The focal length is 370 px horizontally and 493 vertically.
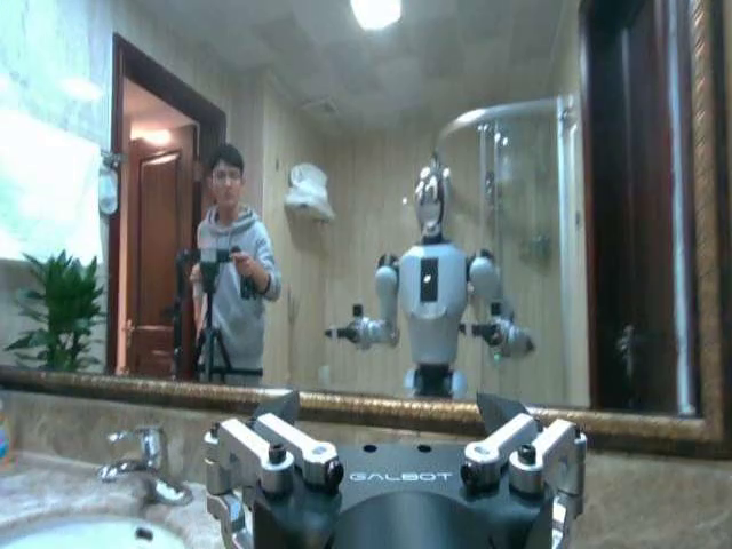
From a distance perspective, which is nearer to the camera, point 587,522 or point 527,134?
point 587,522

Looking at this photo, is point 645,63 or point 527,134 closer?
point 645,63

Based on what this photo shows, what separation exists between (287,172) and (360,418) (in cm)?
206.5

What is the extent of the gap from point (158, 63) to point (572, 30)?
2150 millimetres

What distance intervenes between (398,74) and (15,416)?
227.3 cm

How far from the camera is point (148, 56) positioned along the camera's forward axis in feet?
6.05

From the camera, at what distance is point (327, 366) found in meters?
3.00

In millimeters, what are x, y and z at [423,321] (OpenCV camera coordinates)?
(207, 108, 1463)

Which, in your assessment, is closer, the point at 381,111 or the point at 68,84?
the point at 68,84

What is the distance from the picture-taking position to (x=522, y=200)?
2.34 m

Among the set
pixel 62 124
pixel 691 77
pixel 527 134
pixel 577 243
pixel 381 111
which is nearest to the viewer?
pixel 691 77

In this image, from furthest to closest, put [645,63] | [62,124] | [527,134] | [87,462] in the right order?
1. [527,134]
2. [62,124]
3. [645,63]
4. [87,462]

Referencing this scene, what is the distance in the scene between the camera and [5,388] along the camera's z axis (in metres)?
1.04

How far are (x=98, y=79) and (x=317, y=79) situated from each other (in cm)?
126.8

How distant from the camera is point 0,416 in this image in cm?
98.8

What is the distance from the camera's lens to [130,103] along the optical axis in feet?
6.46

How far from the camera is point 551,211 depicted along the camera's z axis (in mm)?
2214

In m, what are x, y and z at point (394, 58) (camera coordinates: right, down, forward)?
(0.146, -1.069, 2.338)

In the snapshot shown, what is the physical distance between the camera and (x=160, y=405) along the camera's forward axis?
2.914ft

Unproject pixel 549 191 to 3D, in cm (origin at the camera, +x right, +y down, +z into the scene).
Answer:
(108.3, -42.7, 225.3)

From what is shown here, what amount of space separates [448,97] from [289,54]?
1126 mm

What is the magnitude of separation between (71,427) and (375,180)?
2.40 m

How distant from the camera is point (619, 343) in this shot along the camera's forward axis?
143.5 centimetres
